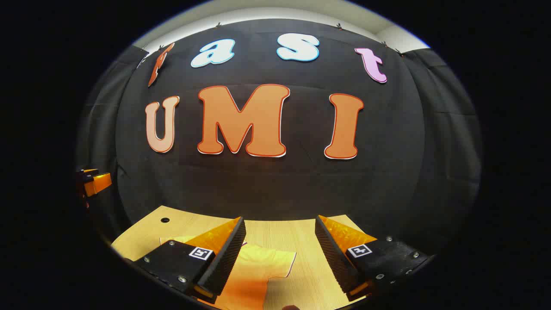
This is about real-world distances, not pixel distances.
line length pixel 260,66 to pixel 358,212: 95 centimetres
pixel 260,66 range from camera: 43 centimetres
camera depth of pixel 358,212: 63 centimetres
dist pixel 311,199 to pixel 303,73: 61 centimetres
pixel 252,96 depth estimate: 46 centimetres
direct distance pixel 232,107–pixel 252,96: 9 centimetres
